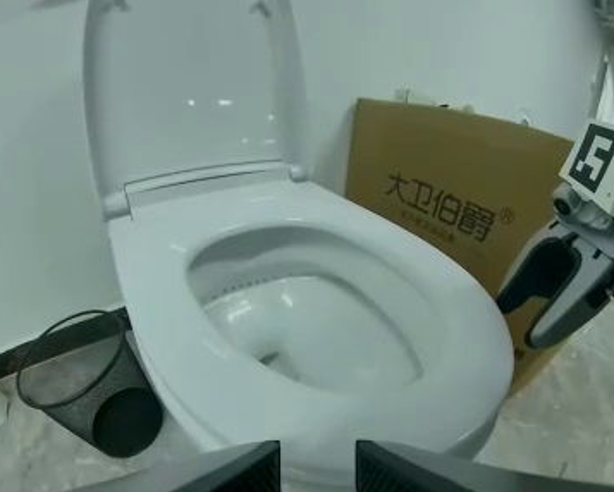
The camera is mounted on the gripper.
Give the depth of pixel [346, 167] relative to the camera. (in m)
Answer:
About 0.969 m.
Pixel [530, 403]: more than 0.3 m from the lens or not? Reply YES or NO.
Answer:
YES.
How far does the camera sit from pixel [191, 480]? (in m)
Answer:
About 0.048 m.
what is distance between pixel [307, 307] and pixel [442, 129]
(in m)
Answer:
About 0.547 m.
Camera distance of pixel [442, 129]? (in m)
Answer:
About 0.610 m.
